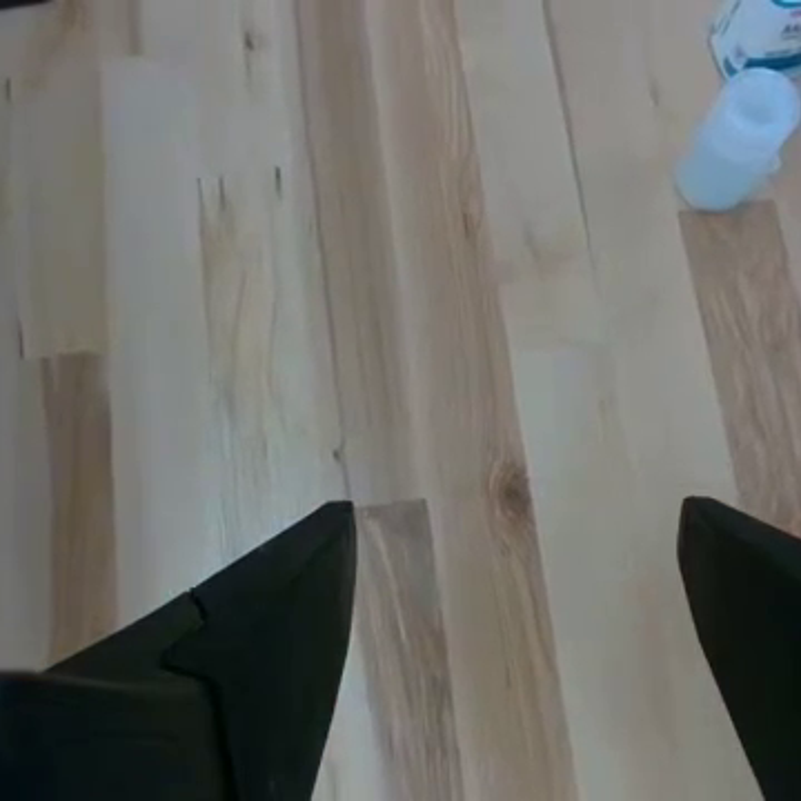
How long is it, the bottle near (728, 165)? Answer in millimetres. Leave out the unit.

66

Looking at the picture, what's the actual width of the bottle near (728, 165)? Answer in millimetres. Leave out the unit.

34

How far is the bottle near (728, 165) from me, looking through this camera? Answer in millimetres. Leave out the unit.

296

